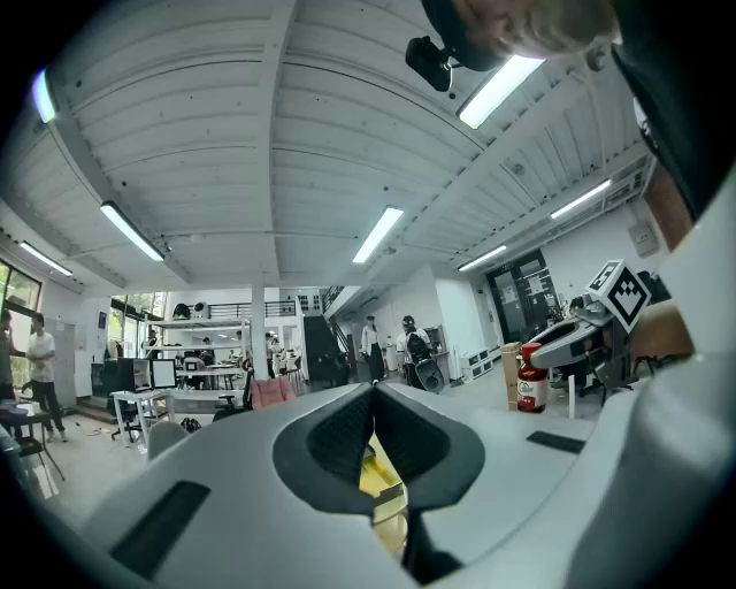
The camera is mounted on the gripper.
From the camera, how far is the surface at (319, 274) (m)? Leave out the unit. 3.80
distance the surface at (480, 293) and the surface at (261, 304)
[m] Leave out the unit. 5.49
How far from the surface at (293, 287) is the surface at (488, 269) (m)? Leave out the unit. 5.27
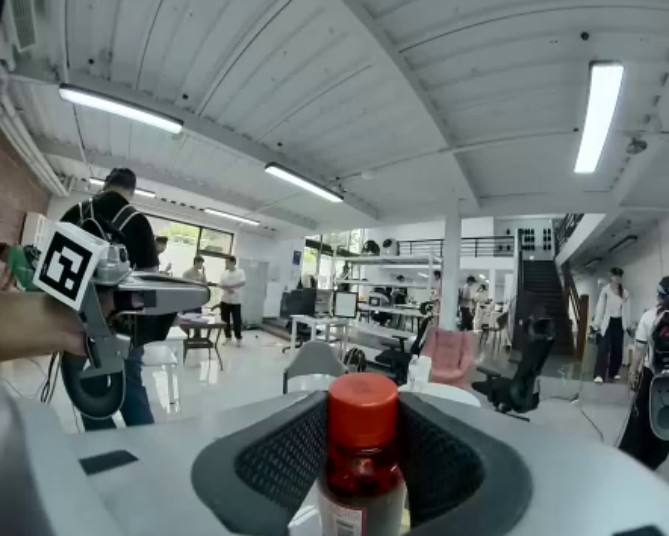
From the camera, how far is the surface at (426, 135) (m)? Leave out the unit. 2.10
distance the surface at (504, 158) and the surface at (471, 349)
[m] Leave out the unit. 2.33
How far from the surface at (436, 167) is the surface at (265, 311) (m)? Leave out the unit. 5.62
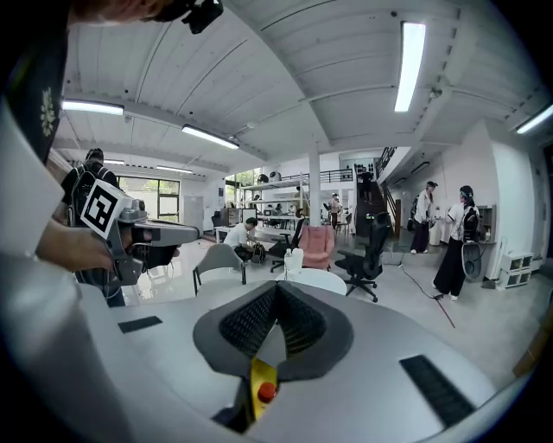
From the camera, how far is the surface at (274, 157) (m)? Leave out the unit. 3.79
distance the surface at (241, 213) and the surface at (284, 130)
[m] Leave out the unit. 2.29
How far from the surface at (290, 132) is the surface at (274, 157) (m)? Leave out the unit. 1.22
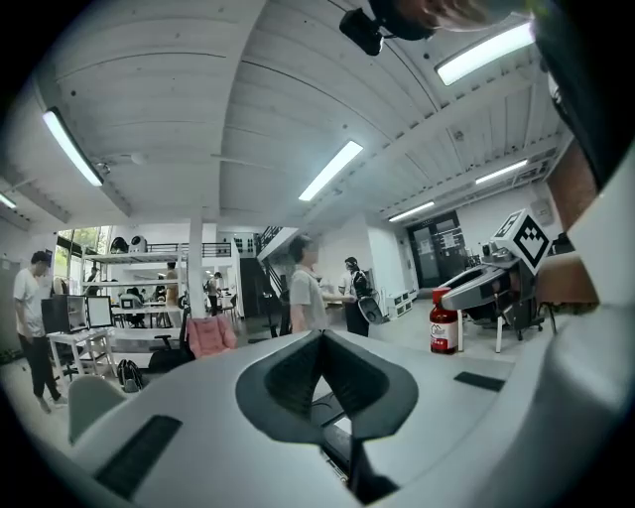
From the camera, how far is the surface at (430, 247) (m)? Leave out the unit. 4.44
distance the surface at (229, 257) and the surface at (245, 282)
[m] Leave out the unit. 3.78
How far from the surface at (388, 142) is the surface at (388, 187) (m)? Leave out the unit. 1.23
